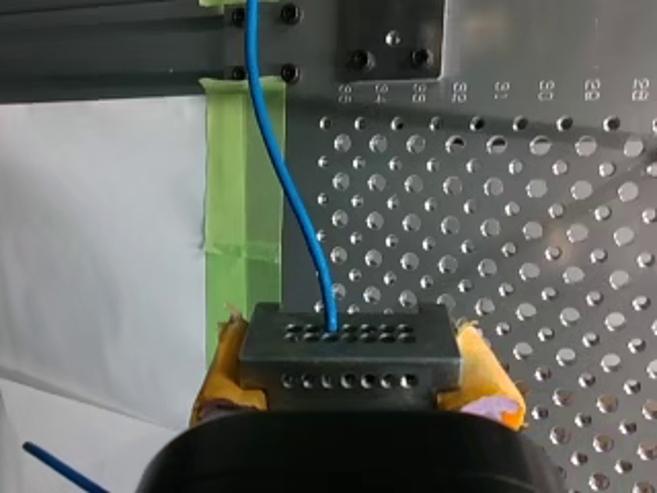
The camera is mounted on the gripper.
Q: From the camera, how far is the spot at 255,381, in m? No need to be exact. Leave out the unit.
A: 0.11
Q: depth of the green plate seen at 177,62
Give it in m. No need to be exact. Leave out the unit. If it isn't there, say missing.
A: missing
Q: Where in the image do you see the green tape, and how far from the camera (in m)? If it isn't there, say missing.
A: 224,206, 0.36 m
Q: the depth at the spot at 526,378, in m? No need to be exact. Leave out the unit.
A: 0.31
